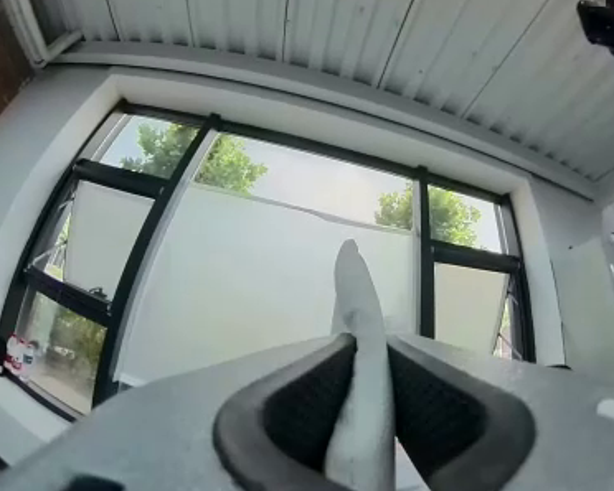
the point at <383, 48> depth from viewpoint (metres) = 1.26
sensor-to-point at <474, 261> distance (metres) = 1.55
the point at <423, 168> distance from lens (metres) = 1.77
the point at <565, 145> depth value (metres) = 1.36
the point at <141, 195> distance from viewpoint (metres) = 1.55
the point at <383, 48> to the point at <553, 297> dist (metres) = 2.09
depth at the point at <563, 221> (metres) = 1.42
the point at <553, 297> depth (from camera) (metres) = 1.18
